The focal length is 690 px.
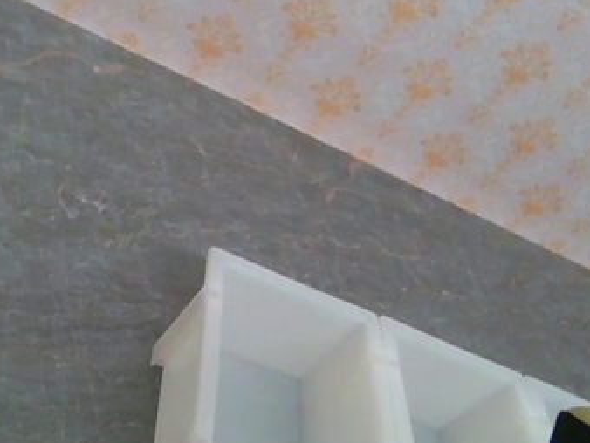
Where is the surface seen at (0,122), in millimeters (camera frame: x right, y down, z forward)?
(-216, -72, 478)

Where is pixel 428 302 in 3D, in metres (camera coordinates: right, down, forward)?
(0.117, 0.072, 0.639)

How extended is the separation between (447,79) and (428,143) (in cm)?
8.1

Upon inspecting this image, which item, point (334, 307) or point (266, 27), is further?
point (266, 27)

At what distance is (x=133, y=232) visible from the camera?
1.589 ft

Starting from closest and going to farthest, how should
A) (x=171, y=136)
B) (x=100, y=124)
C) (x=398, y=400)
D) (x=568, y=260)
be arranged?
(x=398, y=400) < (x=100, y=124) < (x=171, y=136) < (x=568, y=260)

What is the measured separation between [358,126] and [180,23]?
0.725ft

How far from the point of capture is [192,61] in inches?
26.43

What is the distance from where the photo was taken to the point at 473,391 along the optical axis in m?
0.496

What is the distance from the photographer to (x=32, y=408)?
35.9 cm

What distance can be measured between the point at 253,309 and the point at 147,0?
0.351 m

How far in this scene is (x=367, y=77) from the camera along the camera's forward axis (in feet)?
2.321

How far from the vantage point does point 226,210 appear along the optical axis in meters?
0.563

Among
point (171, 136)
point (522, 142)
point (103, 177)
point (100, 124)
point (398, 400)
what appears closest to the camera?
point (398, 400)

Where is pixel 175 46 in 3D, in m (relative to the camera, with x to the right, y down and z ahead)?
(-0.118, -0.173, 0.663)

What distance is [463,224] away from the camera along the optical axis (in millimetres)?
777

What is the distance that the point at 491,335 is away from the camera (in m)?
0.662

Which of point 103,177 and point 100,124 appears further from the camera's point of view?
point 100,124

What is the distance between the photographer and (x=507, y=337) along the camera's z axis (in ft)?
2.214

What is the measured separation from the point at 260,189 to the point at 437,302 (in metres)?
0.191

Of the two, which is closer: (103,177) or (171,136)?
(103,177)

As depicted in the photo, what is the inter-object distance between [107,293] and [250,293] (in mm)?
96

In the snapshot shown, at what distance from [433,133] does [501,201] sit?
0.134 metres
